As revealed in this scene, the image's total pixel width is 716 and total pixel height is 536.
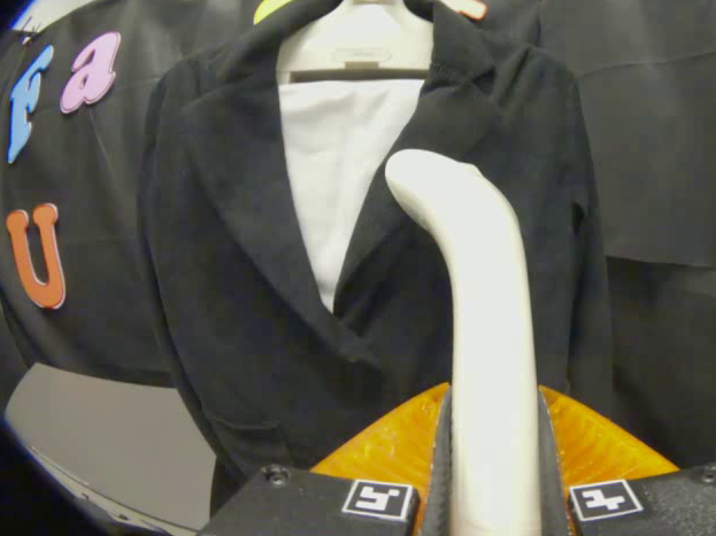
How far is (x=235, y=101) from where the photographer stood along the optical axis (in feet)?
0.772

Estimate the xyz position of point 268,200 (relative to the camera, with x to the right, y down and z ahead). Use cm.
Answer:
(-6.5, -5.0, 24.8)

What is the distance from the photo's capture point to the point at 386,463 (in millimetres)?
92

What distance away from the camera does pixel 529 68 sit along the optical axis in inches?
9.83

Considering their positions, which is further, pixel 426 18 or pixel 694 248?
pixel 694 248

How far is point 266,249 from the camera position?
24.0cm

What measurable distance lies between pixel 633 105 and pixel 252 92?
563mm

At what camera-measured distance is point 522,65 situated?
0.251m

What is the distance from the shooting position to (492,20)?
670mm

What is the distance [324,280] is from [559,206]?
7.68 inches

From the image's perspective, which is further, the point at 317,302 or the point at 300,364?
the point at 300,364

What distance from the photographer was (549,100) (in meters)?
0.250

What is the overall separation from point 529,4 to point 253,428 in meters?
1.122

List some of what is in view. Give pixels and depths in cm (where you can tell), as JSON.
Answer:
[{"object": "dark jacket", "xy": [251, 280], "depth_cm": 26.6}, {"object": "pale hanger", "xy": [358, 33]}, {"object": "garment steamer", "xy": [474, 305]}, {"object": "white shirt", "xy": [337, 155], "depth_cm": 26.0}]

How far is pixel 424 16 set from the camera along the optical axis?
10.31 inches

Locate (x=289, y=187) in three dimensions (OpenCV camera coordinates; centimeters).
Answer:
(-5.3, -6.3, 25.9)

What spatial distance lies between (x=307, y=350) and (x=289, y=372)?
2.8cm

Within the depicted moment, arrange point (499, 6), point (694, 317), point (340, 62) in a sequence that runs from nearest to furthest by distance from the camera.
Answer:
point (340, 62)
point (694, 317)
point (499, 6)
